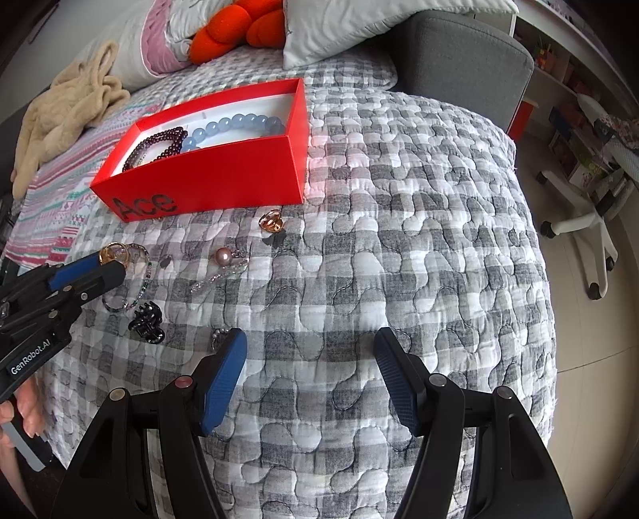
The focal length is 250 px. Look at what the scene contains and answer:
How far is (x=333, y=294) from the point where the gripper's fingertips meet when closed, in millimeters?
26

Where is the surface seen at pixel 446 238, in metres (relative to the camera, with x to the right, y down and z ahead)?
(0.089, -0.021, 0.145)

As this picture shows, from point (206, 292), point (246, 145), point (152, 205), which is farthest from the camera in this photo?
point (152, 205)

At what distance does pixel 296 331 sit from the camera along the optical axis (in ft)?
0.421

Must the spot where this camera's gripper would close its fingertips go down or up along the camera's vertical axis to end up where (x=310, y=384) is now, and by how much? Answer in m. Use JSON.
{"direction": "down", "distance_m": 0.022}

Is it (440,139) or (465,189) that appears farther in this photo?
(440,139)

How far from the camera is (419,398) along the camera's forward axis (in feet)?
0.219

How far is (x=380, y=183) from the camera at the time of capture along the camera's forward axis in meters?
0.167

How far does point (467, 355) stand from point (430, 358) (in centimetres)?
2.4

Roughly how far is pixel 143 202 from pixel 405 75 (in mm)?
378

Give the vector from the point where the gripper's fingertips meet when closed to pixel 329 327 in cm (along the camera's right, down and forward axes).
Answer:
(0.8, -0.6, -0.2)

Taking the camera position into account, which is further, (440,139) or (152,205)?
(440,139)

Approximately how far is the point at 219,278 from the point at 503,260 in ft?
0.635

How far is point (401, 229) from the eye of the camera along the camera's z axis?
15.2cm

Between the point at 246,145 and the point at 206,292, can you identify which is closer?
the point at 246,145

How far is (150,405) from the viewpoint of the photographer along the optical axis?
62mm

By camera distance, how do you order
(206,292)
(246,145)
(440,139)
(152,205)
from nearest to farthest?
(246,145)
(206,292)
(152,205)
(440,139)

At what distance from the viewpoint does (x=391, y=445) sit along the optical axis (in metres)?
0.096

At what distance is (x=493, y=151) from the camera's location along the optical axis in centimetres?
18.0

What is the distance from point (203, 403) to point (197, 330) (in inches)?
2.99

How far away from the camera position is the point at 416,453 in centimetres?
9.2

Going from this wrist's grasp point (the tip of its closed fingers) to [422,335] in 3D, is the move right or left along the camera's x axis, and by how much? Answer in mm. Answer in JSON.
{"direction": "right", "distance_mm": 59}

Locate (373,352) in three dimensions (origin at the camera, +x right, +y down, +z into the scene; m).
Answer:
(0.032, 0.043, 0.120)

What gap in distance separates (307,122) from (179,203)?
0.125 m

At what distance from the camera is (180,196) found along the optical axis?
157mm

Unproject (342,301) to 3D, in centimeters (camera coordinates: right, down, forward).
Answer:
(1.7, 1.7, 13.4)

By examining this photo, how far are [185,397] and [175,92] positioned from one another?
0.560m
